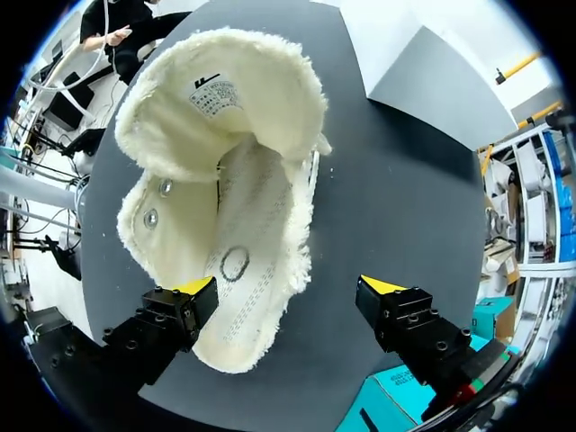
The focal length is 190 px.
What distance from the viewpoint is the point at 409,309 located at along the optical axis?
0.06m

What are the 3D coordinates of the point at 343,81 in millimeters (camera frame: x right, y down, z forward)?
(74, -180, 207)

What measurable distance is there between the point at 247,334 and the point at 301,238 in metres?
0.13

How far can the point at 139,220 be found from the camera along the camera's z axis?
0.230 ft

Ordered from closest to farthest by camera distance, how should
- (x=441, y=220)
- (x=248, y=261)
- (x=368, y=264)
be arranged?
(x=248, y=261) < (x=368, y=264) < (x=441, y=220)

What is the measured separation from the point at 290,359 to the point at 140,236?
18.4 cm

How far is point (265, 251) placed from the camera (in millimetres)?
159

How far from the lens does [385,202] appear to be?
0.19m

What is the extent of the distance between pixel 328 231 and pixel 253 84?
146 millimetres

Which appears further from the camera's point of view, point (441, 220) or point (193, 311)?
point (441, 220)

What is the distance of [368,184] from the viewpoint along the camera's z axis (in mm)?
190

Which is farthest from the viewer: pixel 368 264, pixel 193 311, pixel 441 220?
pixel 441 220

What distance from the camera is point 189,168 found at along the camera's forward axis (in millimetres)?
87

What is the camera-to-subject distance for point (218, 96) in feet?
0.25

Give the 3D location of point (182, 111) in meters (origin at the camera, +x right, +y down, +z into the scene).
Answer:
(-0.051, -0.049, 0.071)

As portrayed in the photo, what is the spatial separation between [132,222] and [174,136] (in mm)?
45

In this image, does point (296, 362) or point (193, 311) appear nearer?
point (193, 311)

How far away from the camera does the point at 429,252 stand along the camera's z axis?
0.19 meters

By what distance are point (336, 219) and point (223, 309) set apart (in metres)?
0.14

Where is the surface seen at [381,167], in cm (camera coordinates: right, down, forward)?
(10.5, -5.2, 19.5)

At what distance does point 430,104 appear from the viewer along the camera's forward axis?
0.579ft

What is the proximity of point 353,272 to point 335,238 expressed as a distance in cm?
4.1

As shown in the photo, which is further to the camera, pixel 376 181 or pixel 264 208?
pixel 376 181
